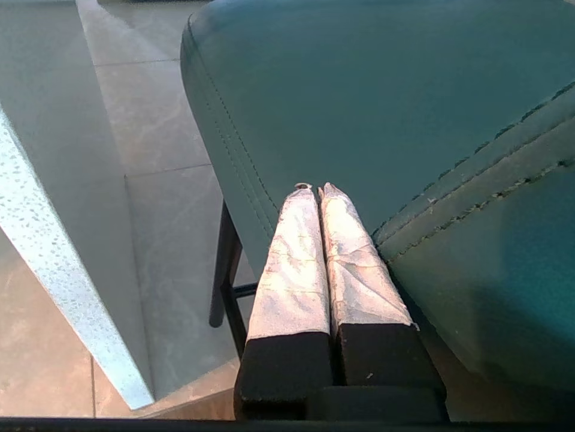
Query: Say how far point (36, 293) is from point (135, 140). Answer in cm. A rough figure will do. Tell me briefly.
Result: 53 centimetres
Query: Need the farther of point (163, 228) and point (135, 140) from the camera. Tell me briefly.
Result: Point (135, 140) is the farther one.
Query: I'd like to know the distance between point (168, 161) and point (163, 228). Answer in cm. A rough figure will do. Tell me briefly.
Result: 25 centimetres or so.
Query: In this picture, how far from the camera is point (169, 131)? Answer in cm. A rough figure will do. Tell me briefly.
Result: Roughly 119 centimetres from the viewpoint.
Query: Seen from the camera, which is farther off, point (84, 281) or point (168, 161)? Tell me briefly.
Result: The more distant is point (168, 161).
